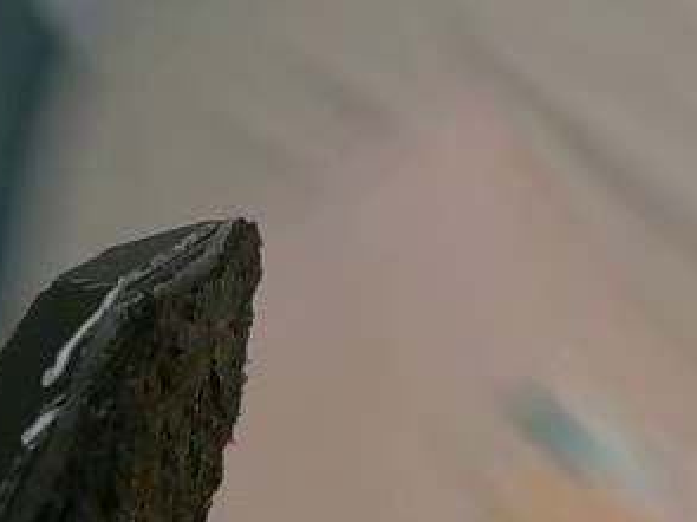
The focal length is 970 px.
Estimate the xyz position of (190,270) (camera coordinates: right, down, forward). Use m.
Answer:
(-0.014, 0.001, 0.090)

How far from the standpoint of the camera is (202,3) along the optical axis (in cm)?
89.6

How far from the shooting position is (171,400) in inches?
3.37

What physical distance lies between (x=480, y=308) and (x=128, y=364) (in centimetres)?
33.2

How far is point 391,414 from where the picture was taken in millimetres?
373

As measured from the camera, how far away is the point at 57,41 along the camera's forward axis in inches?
36.52

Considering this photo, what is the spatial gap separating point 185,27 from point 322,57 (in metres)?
0.158

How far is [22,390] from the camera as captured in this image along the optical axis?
0.235ft

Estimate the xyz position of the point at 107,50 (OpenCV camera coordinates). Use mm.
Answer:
(-222, -194, 898)

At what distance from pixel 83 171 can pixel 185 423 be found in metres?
0.754

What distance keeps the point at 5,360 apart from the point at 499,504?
28.0cm

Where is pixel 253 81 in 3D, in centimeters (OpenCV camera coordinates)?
(-8.0, -14.9, 80.3)

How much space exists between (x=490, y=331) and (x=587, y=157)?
277 mm

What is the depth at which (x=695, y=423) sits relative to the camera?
1.103 ft

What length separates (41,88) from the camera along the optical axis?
2.889ft

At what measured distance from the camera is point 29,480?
0.212ft

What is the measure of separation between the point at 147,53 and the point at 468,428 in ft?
2.019

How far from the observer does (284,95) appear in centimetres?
78.3
